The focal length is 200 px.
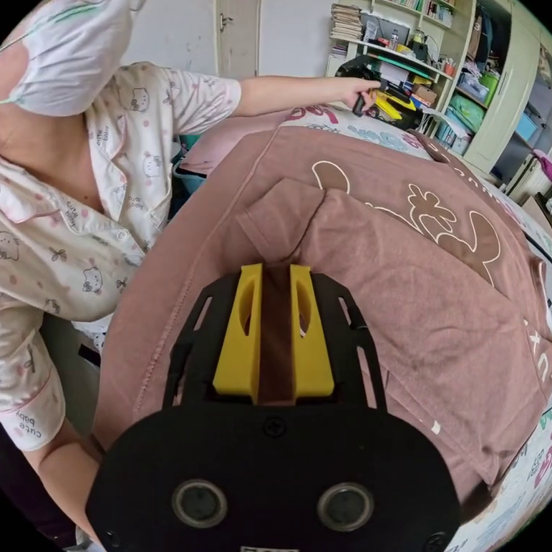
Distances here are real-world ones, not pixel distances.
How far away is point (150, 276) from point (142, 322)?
0.046 meters

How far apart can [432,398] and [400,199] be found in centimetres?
27.9

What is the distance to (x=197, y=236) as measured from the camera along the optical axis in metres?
0.202

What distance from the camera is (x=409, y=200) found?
0.905ft

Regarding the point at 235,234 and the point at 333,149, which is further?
the point at 333,149

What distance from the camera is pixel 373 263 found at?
7.91 inches

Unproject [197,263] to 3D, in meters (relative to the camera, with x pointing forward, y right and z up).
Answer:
(0.185, -0.075, 0.012)

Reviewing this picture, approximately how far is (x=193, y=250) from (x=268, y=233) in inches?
3.07

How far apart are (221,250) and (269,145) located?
0.841 feet

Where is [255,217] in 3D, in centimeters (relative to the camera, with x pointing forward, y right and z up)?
(20.6, -2.2, 6.2)

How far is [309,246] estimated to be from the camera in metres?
0.199

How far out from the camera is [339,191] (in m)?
0.237

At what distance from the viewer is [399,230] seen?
0.225 metres

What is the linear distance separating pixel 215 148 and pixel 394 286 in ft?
2.232

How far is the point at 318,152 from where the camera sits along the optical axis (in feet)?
1.074

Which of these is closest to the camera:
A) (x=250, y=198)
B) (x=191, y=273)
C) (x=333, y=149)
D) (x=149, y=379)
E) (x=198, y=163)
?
(x=149, y=379)

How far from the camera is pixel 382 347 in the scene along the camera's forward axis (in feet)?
0.516

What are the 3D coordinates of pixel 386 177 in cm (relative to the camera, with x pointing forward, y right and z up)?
(30.5, 19.7, 17.5)

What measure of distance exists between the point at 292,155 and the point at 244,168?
0.307 ft

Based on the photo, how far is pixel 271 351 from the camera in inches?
6.04

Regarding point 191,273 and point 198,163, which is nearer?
point 191,273

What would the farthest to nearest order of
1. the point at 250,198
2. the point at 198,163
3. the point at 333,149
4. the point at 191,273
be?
the point at 198,163 → the point at 333,149 → the point at 250,198 → the point at 191,273
